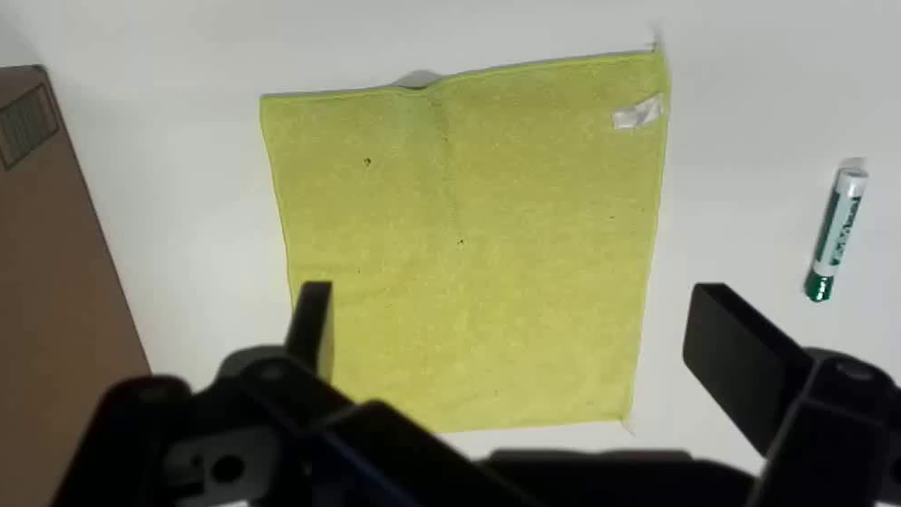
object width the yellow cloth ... 31cm
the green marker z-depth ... 54cm
